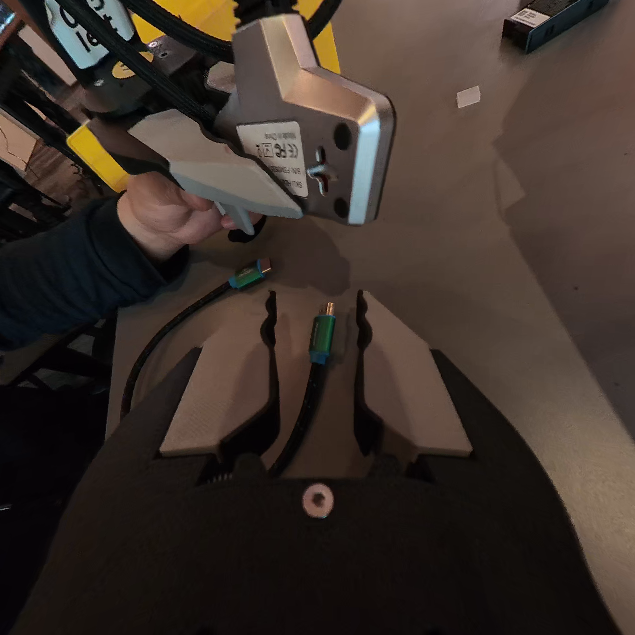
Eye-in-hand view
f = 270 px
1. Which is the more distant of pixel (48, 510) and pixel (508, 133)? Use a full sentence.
Depth comparison of pixel (48, 510) and pixel (508, 133): the farther is pixel (48, 510).
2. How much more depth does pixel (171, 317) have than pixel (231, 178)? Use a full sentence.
With pixel (231, 178) set to zero depth, pixel (171, 317) sits at 14.8 centimetres.
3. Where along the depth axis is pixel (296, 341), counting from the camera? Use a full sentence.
The estimated depth of pixel (296, 341) from the camera is 19.9 centimetres.
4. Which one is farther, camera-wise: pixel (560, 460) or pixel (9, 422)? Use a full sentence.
Of the pair pixel (560, 460) and pixel (9, 422), the one farther out is pixel (9, 422).
